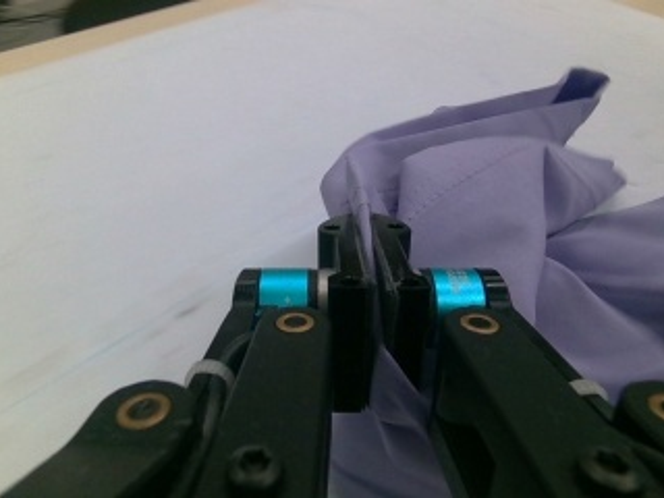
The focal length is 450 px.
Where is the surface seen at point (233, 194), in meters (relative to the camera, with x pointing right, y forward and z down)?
(-0.043, 0.197, -0.024)

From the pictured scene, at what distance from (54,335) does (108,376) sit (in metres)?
0.027

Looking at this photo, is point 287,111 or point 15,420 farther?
point 287,111

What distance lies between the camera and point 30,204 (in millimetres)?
187

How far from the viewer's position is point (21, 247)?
0.171 metres

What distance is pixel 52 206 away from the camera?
187mm

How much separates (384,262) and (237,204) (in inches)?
4.66

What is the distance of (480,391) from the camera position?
63mm

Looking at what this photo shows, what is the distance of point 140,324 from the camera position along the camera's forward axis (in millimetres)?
152

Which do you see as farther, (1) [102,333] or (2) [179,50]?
(2) [179,50]

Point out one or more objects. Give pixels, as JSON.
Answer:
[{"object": "lilac cloth", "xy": [459, 196]}]

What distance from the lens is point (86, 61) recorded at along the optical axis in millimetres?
269

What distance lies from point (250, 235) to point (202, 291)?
32mm

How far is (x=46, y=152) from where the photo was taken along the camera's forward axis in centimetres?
21.0

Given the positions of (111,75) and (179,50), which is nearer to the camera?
(111,75)

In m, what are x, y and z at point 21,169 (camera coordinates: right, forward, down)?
(-0.143, 0.202, -0.037)

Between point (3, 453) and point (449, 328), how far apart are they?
0.129 m

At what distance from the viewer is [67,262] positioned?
6.60 inches
